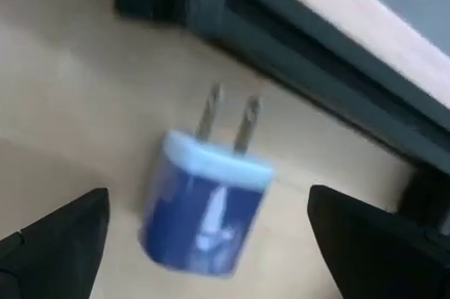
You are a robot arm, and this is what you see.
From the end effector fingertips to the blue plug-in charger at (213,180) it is 24 mm.
